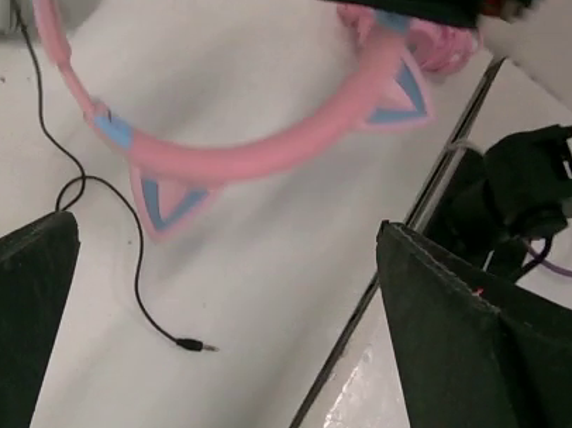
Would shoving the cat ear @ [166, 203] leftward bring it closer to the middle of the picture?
No.
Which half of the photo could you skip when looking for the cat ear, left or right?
Right.
